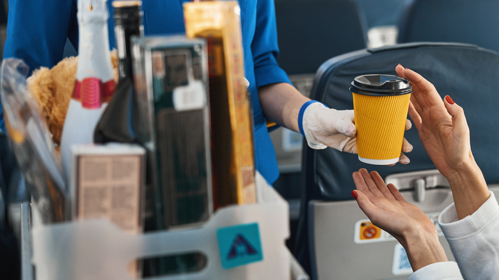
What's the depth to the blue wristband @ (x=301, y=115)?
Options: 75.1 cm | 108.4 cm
108.4 cm
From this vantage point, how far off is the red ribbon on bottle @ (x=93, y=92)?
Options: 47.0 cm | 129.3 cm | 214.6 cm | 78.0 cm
78.0 cm
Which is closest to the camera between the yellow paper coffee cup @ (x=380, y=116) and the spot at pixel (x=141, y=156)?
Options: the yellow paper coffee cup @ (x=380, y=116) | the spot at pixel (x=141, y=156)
the spot at pixel (x=141, y=156)
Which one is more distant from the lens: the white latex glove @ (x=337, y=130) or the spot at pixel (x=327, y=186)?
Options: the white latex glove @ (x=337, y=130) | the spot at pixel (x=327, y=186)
the spot at pixel (x=327, y=186)
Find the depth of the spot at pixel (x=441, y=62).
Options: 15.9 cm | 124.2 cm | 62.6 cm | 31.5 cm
124.2 cm
